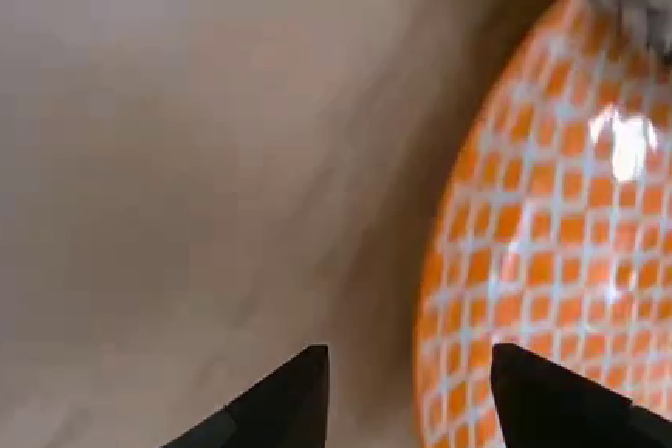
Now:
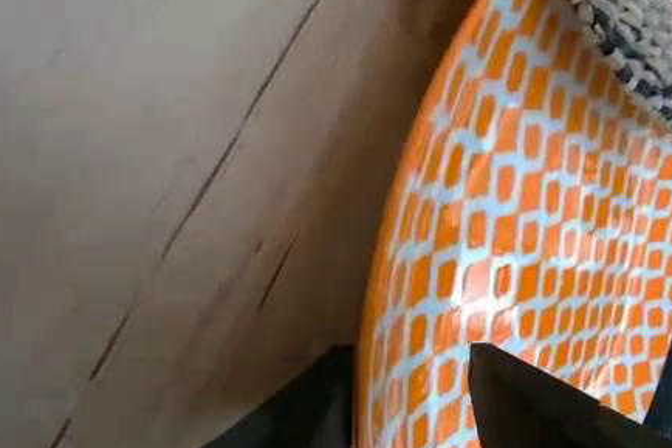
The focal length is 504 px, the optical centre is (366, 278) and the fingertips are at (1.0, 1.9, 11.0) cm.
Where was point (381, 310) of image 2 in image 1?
[437, 287]
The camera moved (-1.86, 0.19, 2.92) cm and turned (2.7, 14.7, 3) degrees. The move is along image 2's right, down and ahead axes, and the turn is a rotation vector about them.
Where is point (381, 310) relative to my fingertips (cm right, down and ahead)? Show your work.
In image 1: (437, 287)
Lens distortion: small
Corrected for the turn = (437, 287) rotated by (-2.7, -14.7, -3) degrees = (308, 311)
Parallax in x = 308 - 381 = -73 px
Pixels from centre = 308 - 366 = -58 px
Depth = (focal length * move right - pixels from centre * move ahead) / parallax = (504 * (-1.86) - (-58) * 2.92) / (-73) = (-937.44 - (-169.36)) / (-73) = -768.08 / (-73) = 10.5 cm
Right of the camera = (x - centre x) * depth / focal length = (381 - 366) * 10.5 / 504 = 0.3 cm
Down from the camera = (y - centre y) * depth / focal length = (310 - 278) * 10.5 / 504 = 0.7 cm
Offset = (right, down, depth) - fingertips = (0.3, 0.7, 10.5) - (1.0, 1.9, 11.0) = (-0.7, -1.2, -0.5) cm
Between the fingers? maybe
